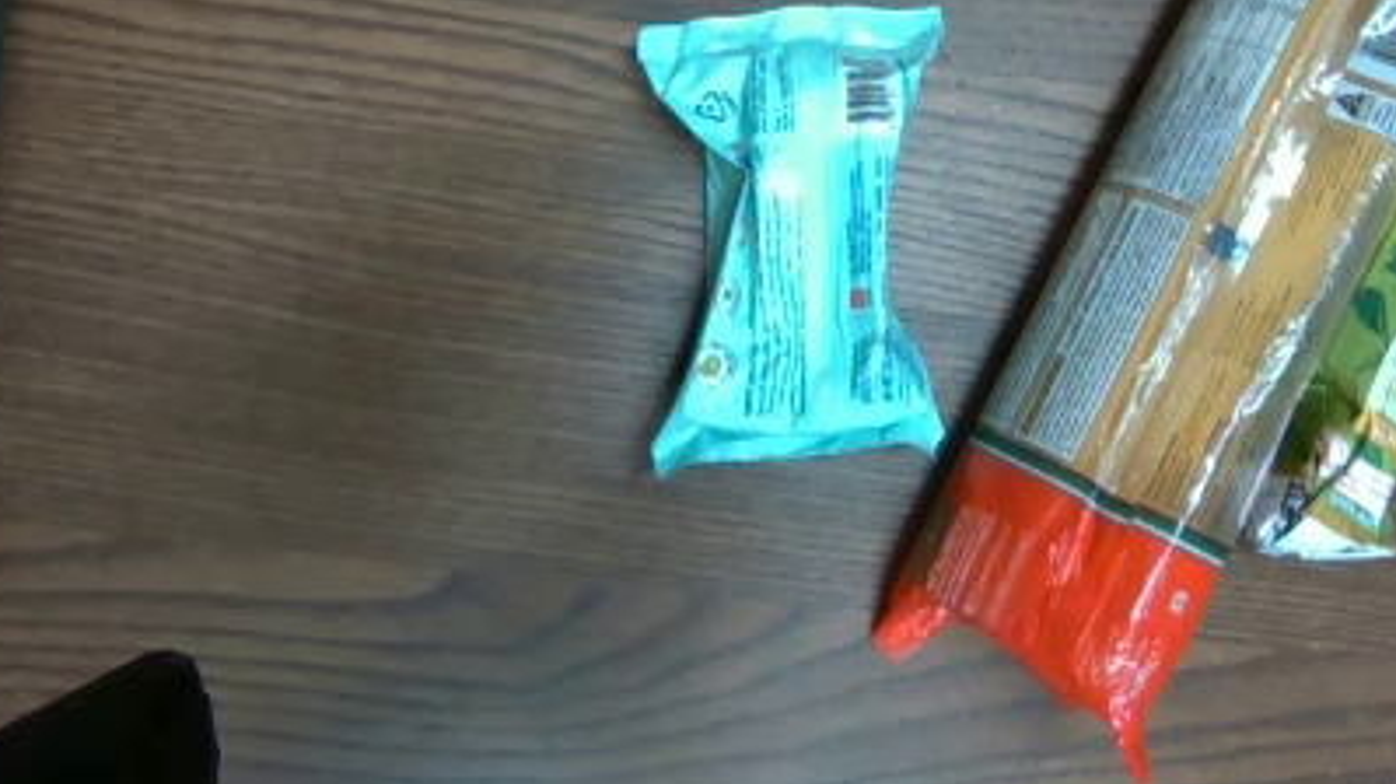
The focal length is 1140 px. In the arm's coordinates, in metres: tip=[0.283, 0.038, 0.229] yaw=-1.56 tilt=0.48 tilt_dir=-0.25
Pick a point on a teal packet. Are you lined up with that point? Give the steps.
Teal packet: pixel (792, 82)
Going straight down, the gripper lands at: (684, 446)
Gap right in the image ≈ 0.027 m
Gap up in the image ≈ 0.097 m
Image right, in the arm's axes = (cos(yaw), sin(yaw)) = (cos(-1.56), sin(-1.56)) = (0.011, -1.000)
Image up, in the arm's axes = (-sin(yaw), cos(yaw)) = (1.000, 0.011)
Move = gap right × image right + gap up × image up = 0.027 × (0.011, -1.000) + 0.097 × (1.000, 0.011) = (0.097, -0.026) m
Goal = tip + move = (0.283, 0.038) + (0.097, -0.026) = (0.380, 0.012) m
Length of the move = √(0.097² + (-0.026)²) = 0.100 m
Lined up (within 0.02 m)? 0.100 ≥ 0.02, so no
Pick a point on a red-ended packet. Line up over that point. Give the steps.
Red-ended packet: pixel (1110, 467)
Going straight down, the gripper lands at: (684, 446)
Gap right in the image ≈ 0.111 m
Gap up in the image ≈ -0.004 m
Image right, in the arm's axes = (cos(yaw), sin(yaw)) = (cos(-1.56), sin(-1.56)) = (0.011, -1.000)
Image up, in the arm's axes = (-sin(yaw), cos(yaw)) = (1.000, 0.011)
Move = gap right × image right + gap up × image up = 0.111 × (0.011, -1.000) + (-0.004) × (1.000, 0.011) = (-0.003, -0.111) m
Goal = tip + move = (0.283, 0.038) + (-0.003, -0.111) = (0.280, -0.073) m
Length of the move = √((-0.003)² + (-0.111)²) = 0.111 m
Lined up to begin with (within 0.02 m)? 0.111 ≥ 0.02, so no
